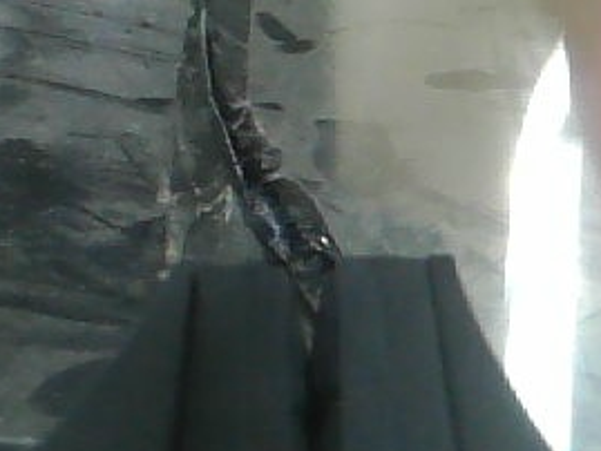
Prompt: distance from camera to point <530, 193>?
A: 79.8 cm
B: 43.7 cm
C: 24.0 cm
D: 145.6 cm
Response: C

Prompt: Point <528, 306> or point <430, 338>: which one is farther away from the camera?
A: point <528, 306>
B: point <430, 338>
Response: A

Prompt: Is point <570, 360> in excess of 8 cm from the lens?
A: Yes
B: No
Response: A

